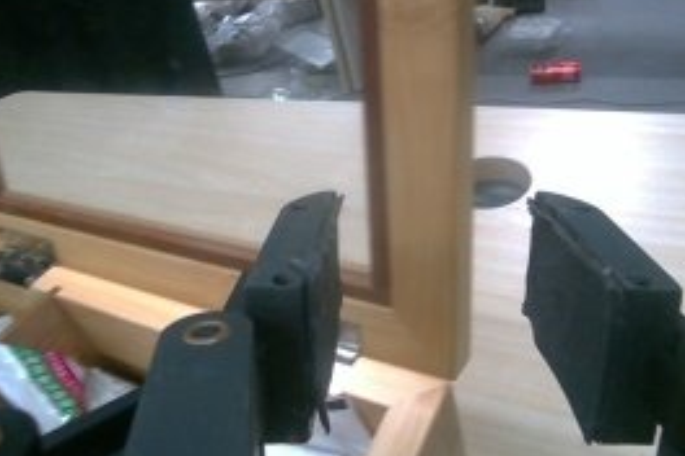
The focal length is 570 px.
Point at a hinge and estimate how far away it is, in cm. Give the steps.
Pixel: (14, 265)
Edges: (12, 280), (26, 233)
Span in the image = √((26 - 12)² + (280 - 233)²) = 49 px
Actual span ≈ 1.9 cm
Distance from the camera = focal length · actual span / span in the image = 570 · 1.9 / 49 = 22.1 cm
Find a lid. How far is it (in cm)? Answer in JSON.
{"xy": [390, 159], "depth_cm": 13.3}
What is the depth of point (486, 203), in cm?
32.0
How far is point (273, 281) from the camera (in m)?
0.075
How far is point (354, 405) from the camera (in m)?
0.148
